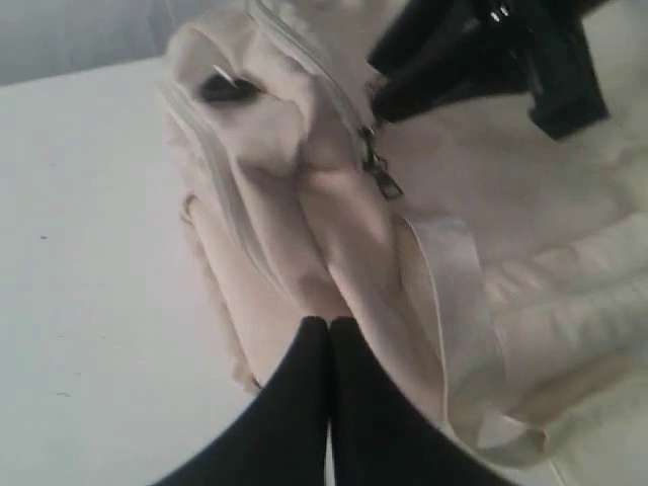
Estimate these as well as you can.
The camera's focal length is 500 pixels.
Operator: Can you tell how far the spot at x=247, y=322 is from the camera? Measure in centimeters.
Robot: 36.4
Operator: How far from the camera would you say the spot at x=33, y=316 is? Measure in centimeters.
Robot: 38.8
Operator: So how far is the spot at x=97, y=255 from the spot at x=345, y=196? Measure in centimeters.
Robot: 25.5
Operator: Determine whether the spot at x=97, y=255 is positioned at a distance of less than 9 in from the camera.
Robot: No.
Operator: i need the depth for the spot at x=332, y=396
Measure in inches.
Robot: 3.6
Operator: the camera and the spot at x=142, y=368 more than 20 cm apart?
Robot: Yes.
